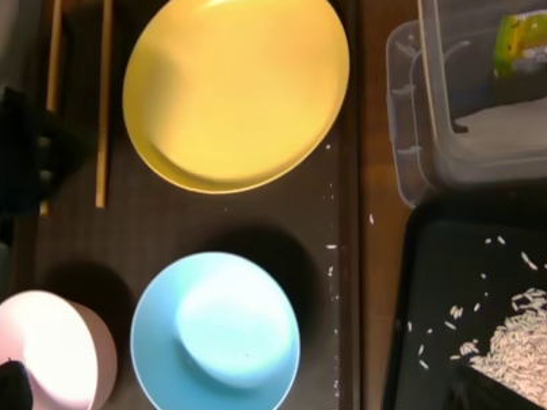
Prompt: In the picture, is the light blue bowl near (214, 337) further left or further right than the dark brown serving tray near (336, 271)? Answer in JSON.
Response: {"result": "left"}

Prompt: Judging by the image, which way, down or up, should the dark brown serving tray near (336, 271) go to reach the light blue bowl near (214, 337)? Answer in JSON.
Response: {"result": "down"}

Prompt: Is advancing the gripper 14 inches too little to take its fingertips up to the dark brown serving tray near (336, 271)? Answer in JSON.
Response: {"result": false}

